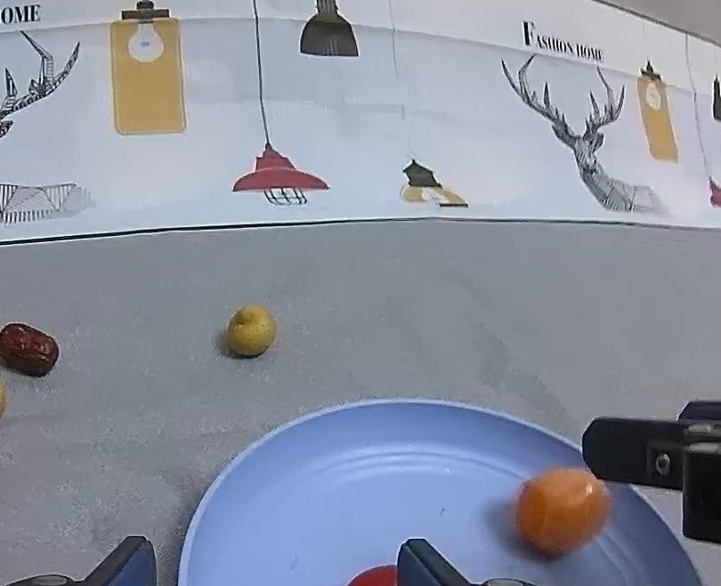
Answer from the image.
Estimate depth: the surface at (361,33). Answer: Measured from the camera, the surface at (361,33) is 0.600 m away.
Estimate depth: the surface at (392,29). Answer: Measured from the camera, the surface at (392,29) is 0.614 m away.
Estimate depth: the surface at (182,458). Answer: Measured from the camera, the surface at (182,458) is 0.268 m away.
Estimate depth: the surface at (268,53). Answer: Measured from the camera, the surface at (268,53) is 0.563 m away.
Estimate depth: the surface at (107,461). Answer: Measured from the camera, the surface at (107,461) is 0.257 m away.
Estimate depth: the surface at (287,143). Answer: Measured from the camera, the surface at (287,143) is 0.563 m away.
